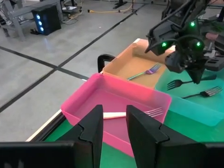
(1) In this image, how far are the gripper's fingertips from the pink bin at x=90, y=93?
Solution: roughly 40.6 cm
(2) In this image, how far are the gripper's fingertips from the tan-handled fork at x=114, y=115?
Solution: roughly 34.0 cm
